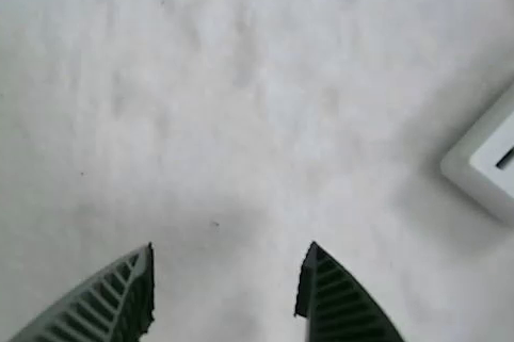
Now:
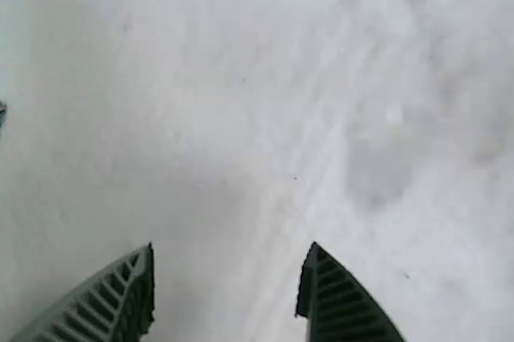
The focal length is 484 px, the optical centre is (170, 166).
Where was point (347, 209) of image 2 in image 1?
[143, 182]
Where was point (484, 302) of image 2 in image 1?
[297, 219]
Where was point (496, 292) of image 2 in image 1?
[304, 206]
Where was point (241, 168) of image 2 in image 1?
[34, 184]
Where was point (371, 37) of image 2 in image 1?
[101, 3]
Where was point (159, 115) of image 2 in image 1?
out of view
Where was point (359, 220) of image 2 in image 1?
[158, 188]
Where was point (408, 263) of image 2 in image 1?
[216, 211]
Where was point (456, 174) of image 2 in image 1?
[227, 106]
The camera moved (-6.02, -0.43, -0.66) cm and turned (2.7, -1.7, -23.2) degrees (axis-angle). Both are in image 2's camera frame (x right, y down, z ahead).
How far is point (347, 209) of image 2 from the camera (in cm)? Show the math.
Same point in image 1: (143, 182)
Lens distortion: small
Without the rotation = (143, 182) rotated by (-2.7, 1.7, 23.2) degrees = (148, 195)
Shift in x = 148 − 347 = -199 px
Pixels from centre = 148 − 170 = -22 px
Depth = (focal length × move right − pixels from centre × move ahead) / shift = (484 × (-6.02) − (-22) × (-0.66)) / (-199) = (-2913.68 − 14.52) / (-199) = -2928.2 / (-199) = 14.7 cm
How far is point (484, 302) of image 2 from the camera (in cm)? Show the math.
Same point in image 1: (297, 219)
Lens distortion: small
Without the rotation = (297, 219) rotated by (-2.7, 1.7, 23.2) degrees = (277, 292)
Shift in x = 277 − 484 = -207 px
Pixels from centre = 277 − 170 = 107 px
Depth = (focal length × move right − pixels from centre × move ahead) / shift = (484 × (-6.02) − 107 × (-0.66)) / (-207) = (-2913.68 − (-70.62)) / (-207) = -2843.06 / (-207) = 13.7 cm
